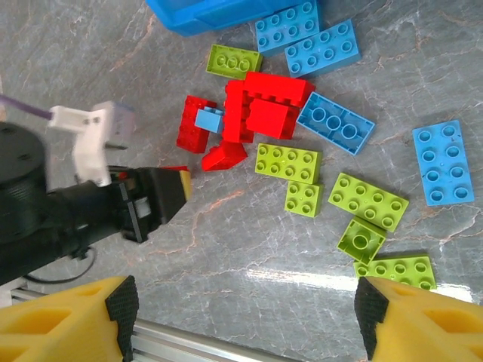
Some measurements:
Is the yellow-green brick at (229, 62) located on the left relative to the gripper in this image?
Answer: yes
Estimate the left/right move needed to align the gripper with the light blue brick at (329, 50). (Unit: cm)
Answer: right 7.6 cm
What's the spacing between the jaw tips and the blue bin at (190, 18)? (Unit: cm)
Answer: 28.6 cm
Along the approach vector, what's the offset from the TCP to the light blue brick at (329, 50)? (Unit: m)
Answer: 0.219 m
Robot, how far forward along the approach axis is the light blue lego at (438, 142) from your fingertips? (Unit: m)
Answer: 0.150 m
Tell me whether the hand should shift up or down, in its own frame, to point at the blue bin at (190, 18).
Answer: up
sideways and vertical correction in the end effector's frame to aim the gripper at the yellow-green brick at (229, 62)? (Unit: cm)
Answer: left 1.8 cm and up 4.6 cm
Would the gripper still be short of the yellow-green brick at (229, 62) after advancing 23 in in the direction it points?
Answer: no
